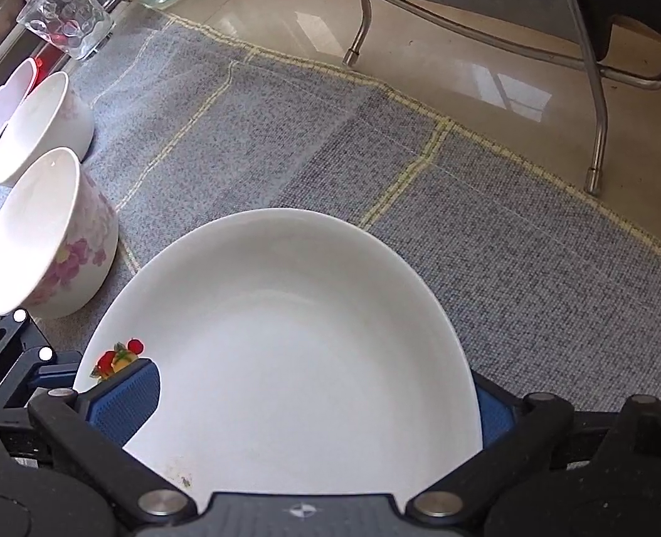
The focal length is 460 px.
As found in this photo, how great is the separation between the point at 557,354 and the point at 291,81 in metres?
0.197

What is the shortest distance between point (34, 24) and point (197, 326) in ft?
1.332

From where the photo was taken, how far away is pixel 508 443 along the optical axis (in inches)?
2.95

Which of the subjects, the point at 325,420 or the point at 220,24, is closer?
the point at 325,420

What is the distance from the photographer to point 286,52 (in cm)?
26.8

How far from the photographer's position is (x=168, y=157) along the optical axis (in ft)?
0.921

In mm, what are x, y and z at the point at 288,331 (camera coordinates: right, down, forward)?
(-17, 25, 185)

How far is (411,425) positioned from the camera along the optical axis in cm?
13.6

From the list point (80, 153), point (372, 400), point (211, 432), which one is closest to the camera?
point (372, 400)

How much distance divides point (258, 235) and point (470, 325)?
0.085m

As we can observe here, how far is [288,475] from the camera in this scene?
164 mm

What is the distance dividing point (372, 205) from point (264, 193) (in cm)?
5.8

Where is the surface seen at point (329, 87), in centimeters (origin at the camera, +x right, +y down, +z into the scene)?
(0.0, -9.7, 23.8)

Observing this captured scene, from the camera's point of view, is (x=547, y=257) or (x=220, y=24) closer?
(x=547, y=257)

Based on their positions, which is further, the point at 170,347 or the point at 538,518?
the point at 170,347

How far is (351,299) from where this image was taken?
6.29 inches

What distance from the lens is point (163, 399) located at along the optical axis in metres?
0.198

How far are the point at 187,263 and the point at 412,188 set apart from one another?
0.101m

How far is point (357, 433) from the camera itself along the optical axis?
15.6cm

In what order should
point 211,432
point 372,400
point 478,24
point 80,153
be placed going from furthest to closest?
1. point 80,153
2. point 478,24
3. point 211,432
4. point 372,400

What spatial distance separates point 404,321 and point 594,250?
7.8 centimetres

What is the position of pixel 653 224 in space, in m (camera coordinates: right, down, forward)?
(0.120, -0.015, 0.143)

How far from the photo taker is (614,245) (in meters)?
0.147
